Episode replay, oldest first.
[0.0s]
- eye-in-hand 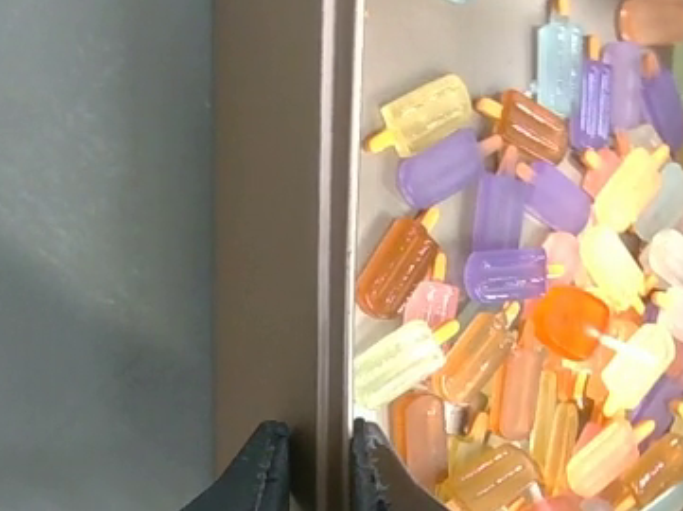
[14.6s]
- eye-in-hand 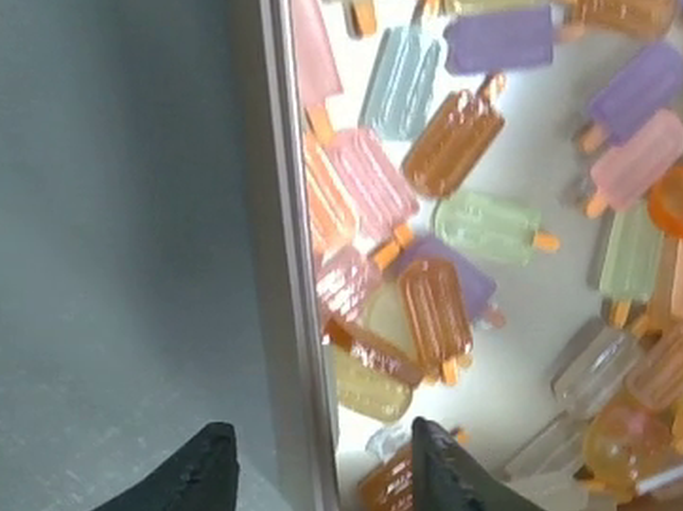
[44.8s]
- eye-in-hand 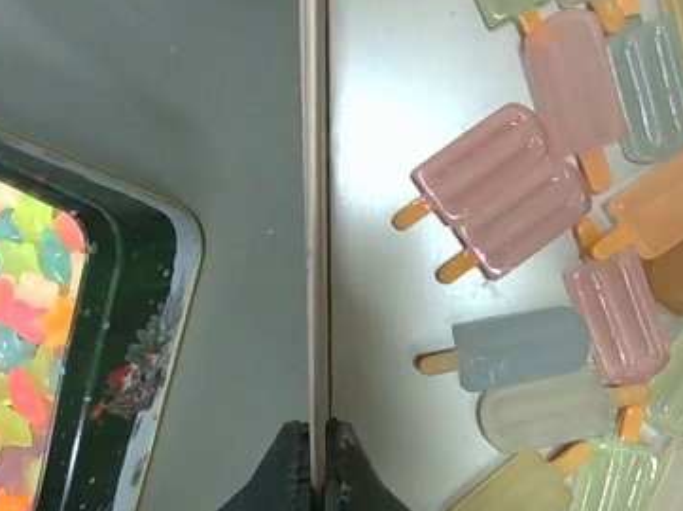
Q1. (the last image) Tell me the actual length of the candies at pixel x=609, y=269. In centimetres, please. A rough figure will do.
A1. About 3 cm.

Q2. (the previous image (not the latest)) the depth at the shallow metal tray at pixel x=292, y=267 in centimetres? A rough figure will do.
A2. I'd estimate 13 cm.

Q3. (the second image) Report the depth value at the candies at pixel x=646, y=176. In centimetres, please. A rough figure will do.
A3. 20 cm from the camera.

